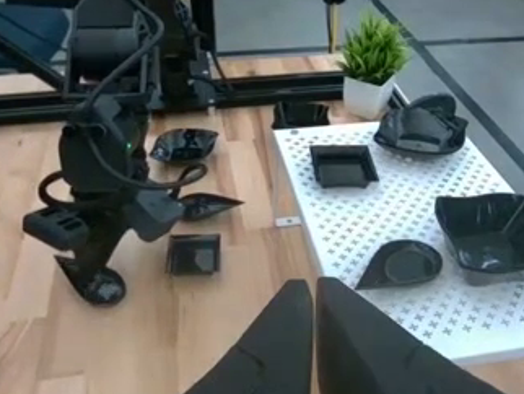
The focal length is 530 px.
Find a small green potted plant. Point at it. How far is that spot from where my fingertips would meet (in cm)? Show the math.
Where the fingertips would meet: pixel (316, 299), depth ≈ 10.9 cm
Small green potted plant: pixel (375, 59), depth ≈ 81.3 cm
Ahead = object depth - fingertip depth = 81.3 - 10.9 = 70.4 cm
Right of the fingertips ≈ 15.9 cm
Down from the fingertips ≈ -25.0 cm
Straight-line distance = √(ahead² + right² + down²) = √(70.4² + 15.9² + (-25.0)²) = 76.4 cm
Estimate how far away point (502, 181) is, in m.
0.533
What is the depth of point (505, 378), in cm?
51.4
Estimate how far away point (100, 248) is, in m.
0.561
